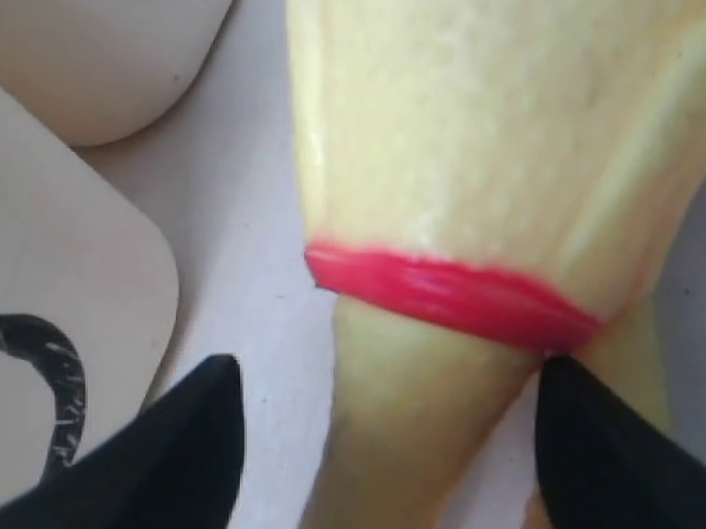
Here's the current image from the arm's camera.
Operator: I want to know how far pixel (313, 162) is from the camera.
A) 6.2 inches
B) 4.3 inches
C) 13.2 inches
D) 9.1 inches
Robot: B
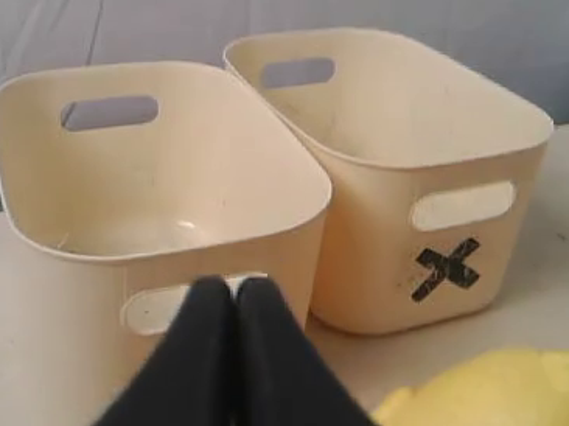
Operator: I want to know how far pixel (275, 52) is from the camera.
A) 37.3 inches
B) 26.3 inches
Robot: B
